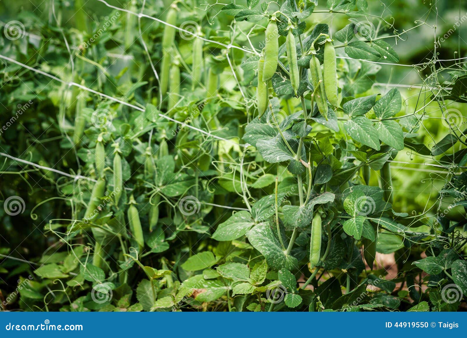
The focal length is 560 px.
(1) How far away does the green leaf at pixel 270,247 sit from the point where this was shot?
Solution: In this image, the depth of the green leaf at pixel 270,247 is roughly 68.4 cm.
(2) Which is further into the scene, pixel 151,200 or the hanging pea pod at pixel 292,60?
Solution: Of pixel 151,200 and the hanging pea pod at pixel 292,60, the camera is farther from pixel 151,200.
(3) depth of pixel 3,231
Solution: Judging by eye, pixel 3,231 is 96.9 cm from the camera.
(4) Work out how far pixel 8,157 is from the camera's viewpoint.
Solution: The estimated depth of pixel 8,157 from the camera is 96.5 cm.
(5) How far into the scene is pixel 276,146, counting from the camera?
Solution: The estimated depth of pixel 276,146 from the camera is 67.0 cm.
